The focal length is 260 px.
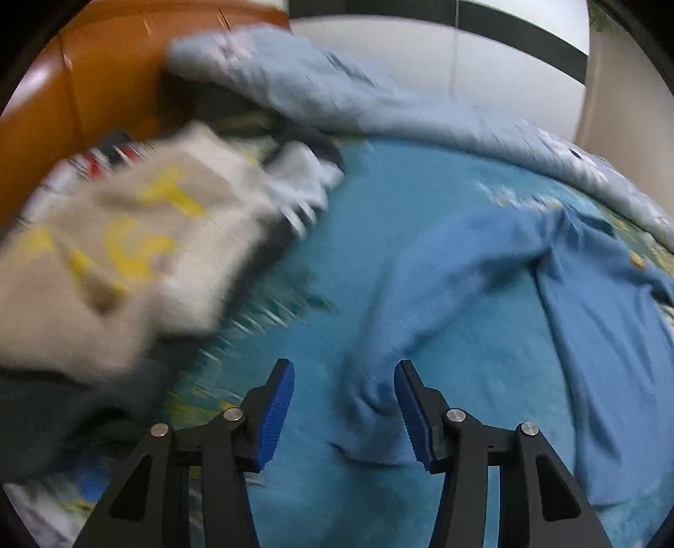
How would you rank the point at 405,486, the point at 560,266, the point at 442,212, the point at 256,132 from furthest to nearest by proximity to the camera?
1. the point at 256,132
2. the point at 442,212
3. the point at 560,266
4. the point at 405,486

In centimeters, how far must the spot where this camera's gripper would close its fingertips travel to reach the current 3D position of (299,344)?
3.6

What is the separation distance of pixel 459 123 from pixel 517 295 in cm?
44.6

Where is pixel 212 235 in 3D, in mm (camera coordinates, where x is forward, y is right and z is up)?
(179, -99, 47)

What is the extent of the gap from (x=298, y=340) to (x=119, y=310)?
0.112 meters

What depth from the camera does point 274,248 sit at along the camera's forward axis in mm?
213

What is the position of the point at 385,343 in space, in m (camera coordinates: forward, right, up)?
(0.141, 0.025, -0.026)

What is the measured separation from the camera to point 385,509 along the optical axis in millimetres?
92

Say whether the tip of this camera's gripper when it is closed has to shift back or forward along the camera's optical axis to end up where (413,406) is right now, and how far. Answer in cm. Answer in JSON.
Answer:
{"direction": "back", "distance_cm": 4.5}

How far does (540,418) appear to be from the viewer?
0.371ft

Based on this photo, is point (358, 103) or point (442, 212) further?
point (358, 103)

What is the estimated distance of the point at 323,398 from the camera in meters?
0.133

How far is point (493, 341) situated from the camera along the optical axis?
6.04 inches

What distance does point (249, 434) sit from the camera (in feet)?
0.228

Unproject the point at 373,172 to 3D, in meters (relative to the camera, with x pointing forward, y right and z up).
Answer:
(0.331, 0.045, 0.172)

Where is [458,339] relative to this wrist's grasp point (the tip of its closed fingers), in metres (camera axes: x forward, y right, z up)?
(0.026, 0.077, 0.007)

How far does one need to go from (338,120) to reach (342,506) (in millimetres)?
564

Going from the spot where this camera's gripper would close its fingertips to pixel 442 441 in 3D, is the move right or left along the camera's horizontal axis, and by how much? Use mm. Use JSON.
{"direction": "right", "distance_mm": 32}

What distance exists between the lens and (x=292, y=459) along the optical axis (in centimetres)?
11.1

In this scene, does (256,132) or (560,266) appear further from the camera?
(256,132)

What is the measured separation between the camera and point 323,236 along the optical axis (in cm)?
22.7

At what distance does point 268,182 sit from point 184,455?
267 mm

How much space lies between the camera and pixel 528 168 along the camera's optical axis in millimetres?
414

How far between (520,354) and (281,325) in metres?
0.164

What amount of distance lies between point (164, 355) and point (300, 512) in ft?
0.370

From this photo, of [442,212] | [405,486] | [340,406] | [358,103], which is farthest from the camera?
[358,103]

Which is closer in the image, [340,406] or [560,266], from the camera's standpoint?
[340,406]
